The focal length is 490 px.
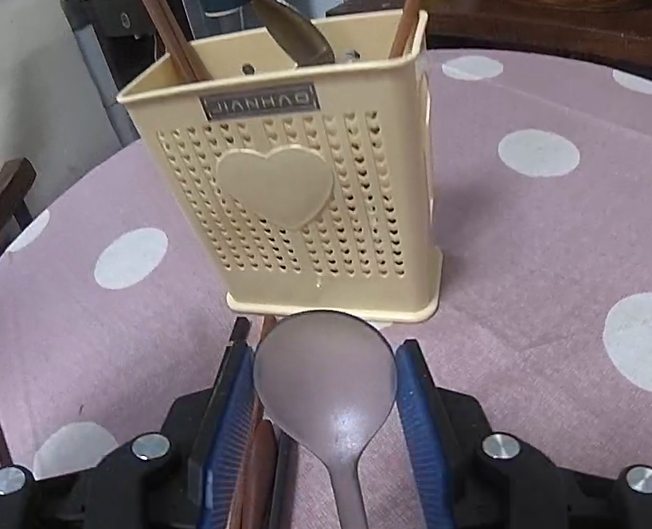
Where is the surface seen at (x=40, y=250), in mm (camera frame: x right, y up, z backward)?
(-278, 10, -419)

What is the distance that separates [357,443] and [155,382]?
0.665 ft

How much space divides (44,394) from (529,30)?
707mm

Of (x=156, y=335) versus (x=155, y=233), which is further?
(x=155, y=233)

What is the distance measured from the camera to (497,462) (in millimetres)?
75

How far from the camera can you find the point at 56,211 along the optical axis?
1.528 ft

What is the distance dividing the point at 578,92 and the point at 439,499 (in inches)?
18.16

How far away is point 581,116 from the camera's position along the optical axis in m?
0.387

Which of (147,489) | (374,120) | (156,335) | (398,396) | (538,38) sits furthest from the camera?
(538,38)

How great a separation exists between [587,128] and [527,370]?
25.4 centimetres

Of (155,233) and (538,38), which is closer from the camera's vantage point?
(155,233)

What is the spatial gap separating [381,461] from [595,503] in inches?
6.27

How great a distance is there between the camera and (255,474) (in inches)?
8.38

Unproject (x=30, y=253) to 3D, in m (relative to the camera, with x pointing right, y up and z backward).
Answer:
(-0.290, 0.007, -0.418)

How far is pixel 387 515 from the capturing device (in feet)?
0.643

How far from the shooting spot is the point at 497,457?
0.076m

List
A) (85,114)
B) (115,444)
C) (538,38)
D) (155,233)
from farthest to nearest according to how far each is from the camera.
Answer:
(85,114), (538,38), (155,233), (115,444)

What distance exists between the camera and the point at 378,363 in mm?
118

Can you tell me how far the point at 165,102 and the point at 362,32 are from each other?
102mm

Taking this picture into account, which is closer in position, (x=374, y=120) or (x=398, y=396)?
(x=398, y=396)

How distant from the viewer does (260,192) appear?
0.749 ft

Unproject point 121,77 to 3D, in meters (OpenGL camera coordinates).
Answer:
(-0.463, 0.415, -0.975)

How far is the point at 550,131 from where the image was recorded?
1.243 ft
